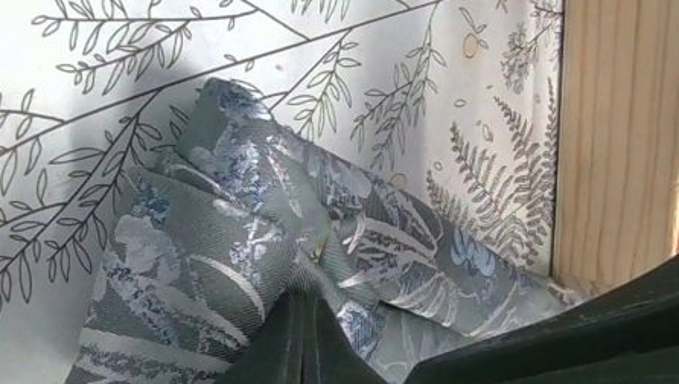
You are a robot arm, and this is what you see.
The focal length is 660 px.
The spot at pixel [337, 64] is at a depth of 0.17 m.
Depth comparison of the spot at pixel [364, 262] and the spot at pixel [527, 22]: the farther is the spot at pixel [527, 22].
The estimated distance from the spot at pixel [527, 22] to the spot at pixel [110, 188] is 0.18 m.
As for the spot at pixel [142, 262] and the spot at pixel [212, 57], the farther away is the spot at pixel [212, 57].
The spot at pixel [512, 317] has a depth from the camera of 0.24 m.
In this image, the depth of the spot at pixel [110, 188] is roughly 0.13 m.
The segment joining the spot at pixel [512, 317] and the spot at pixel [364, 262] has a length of 0.10 m.
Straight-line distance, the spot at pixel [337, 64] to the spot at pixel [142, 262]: 0.08 m.
